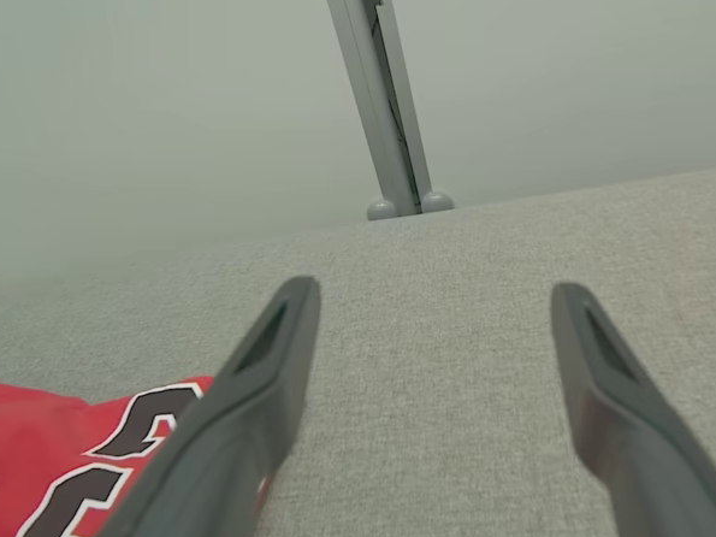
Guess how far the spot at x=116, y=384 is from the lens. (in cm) 33.6 cm
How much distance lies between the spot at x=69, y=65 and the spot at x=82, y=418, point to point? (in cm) 58.0 cm
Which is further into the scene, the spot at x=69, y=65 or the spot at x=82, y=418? the spot at x=69, y=65
